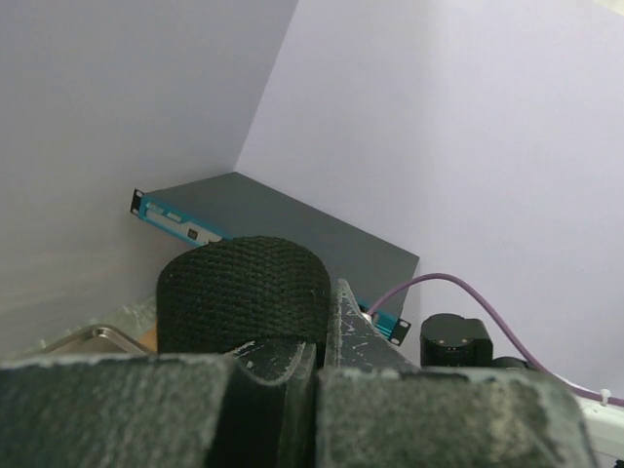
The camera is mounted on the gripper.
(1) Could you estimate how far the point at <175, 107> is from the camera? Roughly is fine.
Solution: 706 mm
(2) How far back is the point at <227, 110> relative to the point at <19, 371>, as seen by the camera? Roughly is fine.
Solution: 787 mm
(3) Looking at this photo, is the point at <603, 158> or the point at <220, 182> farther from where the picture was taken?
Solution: the point at <220, 182>
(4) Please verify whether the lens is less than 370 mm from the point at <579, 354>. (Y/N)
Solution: N
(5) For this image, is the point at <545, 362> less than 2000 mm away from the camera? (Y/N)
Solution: Y
